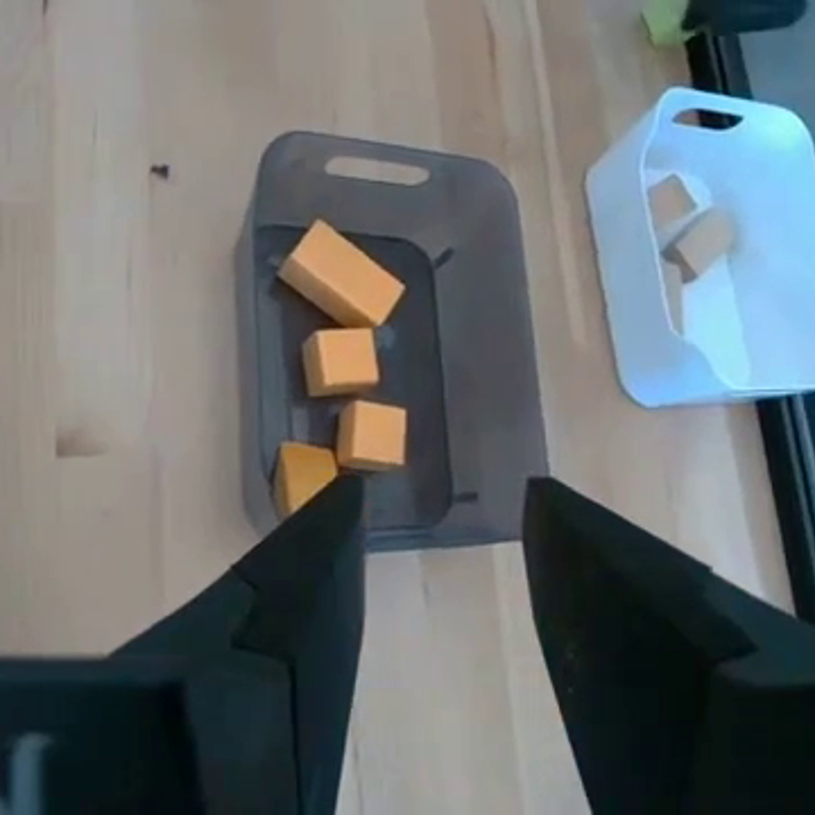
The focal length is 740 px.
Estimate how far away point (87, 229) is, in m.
0.378
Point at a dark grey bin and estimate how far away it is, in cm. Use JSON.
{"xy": [438, 227], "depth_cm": 42.9}
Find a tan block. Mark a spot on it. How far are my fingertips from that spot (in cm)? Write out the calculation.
Where the fingertips would meet: at (441, 533), depth ≈ 10.9 cm
Tan block: at (331, 272), depth ≈ 38.5 cm
Forward = object depth − fingertip depth = 38.5 − 10.9 = 27.6 cm
Right of the fingertips ≈ -3.0 cm
Down from the fingertips ≈ -8.9 cm
Straight-line distance = √(forward² + right² + down²) = √(27.6² + (-3.0)² + (-8.9)²) = 29.2 cm
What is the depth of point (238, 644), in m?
0.062
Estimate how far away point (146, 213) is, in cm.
39.2
